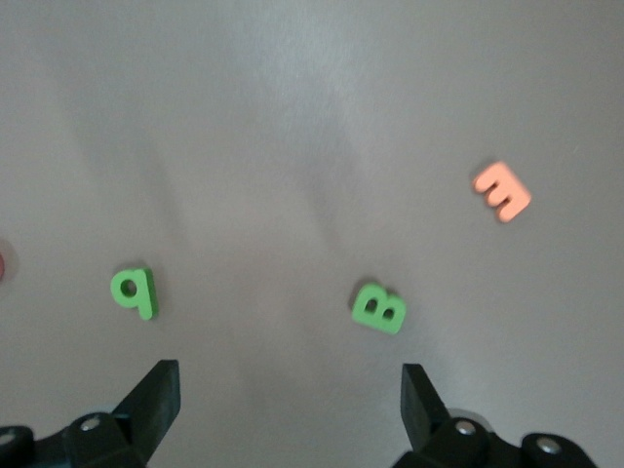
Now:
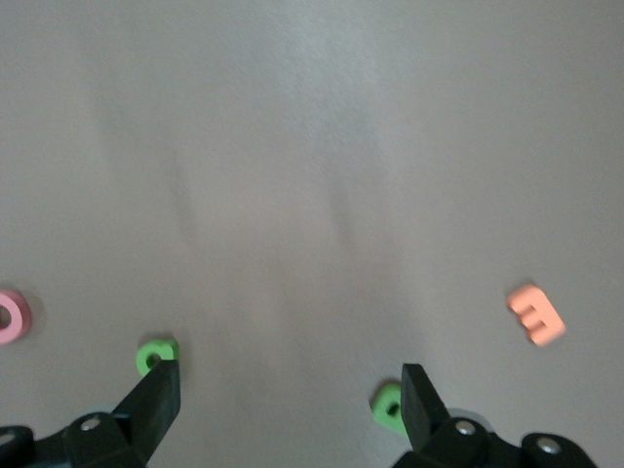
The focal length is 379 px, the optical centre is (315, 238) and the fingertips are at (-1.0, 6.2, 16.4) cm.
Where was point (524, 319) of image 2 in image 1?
[490, 198]
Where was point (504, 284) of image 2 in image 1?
[469, 167]
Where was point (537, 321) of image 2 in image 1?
[503, 197]
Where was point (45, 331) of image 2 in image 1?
[19, 274]
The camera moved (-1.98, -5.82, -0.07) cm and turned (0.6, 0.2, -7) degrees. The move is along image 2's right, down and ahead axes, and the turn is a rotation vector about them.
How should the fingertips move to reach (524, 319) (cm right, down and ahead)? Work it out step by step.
Match in image 1: (490, 198)
Lens distortion: small
Corrected for the turn = (490, 198) rotated by (-0.6, -0.2, 7) degrees = (492, 224)
Shift in y = 224 - 319 = -95 px
Pixels from centre = 224 - 238 = -14 px
Depth = (focal length · move down - pixels from centre · move ahead) / shift = (379 · (-5.82) - (-14) · (-0.07)) / (-95) = (-2205.78 - 0.98) / (-95) = -2206.76 / (-95) = 23.2 cm
Right of the camera ≈ 12.9 cm
Down from the camera ≈ 5.0 cm
Offset = (right, down, depth) - fingertips = (12.9, 5.0, 23.2) - (-1.0, 6.2, 16.4) = (13.9, -1.2, 6.8) cm
Is that point where the fingertips would close? no
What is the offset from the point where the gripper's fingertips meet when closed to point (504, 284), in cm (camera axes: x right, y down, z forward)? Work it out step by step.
Match in image 1: (469, 167)
Lens distortion: small
Corrected for the turn = (469, 167) rotated by (-0.6, -0.2, 7) degrees = (474, 190)
Shift in y = 190 - 284 = -94 px
Pixels from centre = 190 - 238 = -48 px
Depth = (focal length · move down - pixels from centre · move ahead) / shift = (379 · (-5.82) - (-48) · (-0.07)) / (-94) = (-2205.78 - 3.36) / (-94) = -2209.14 / (-94) = 23.5 cm
Right of the camera = (x - centre x) · depth / focal length = (504 - 315) · 23.5 / 379 = 11.7 cm
Down from the camera = (y - centre y) · depth / focal length = (284 - 238) · 23.5 / 379 = 2.9 cm
Offset = (right, down, depth) - fingertips = (11.7, 2.9, 23.5) - (-1.0, 6.2, 16.4) = (12.7, -3.3, 7.1) cm
Is that point where the fingertips would close? no
